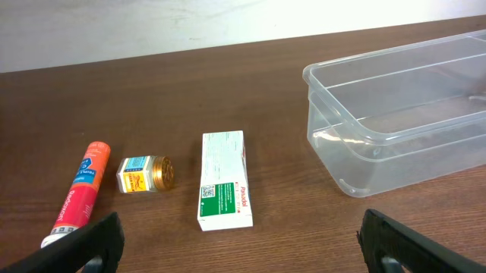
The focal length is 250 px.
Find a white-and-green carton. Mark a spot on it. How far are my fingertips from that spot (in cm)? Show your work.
Where the fingertips would meet: at (241, 224), depth ≈ 9.5 cm
White-and-green carton: at (225, 207), depth ≈ 23.5 cm
Ahead = object depth - fingertip depth = 23.5 - 9.5 = 14.0 cm
Right of the fingertips ≈ -1.7 cm
Down from the fingertips ≈ 3.3 cm
Distance = √(ahead² + right² + down²) = √(14.0² + (-1.7)² + 3.3²) = 14.5 cm
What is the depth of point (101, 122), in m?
0.401
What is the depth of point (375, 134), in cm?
19.0
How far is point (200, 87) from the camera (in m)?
0.458
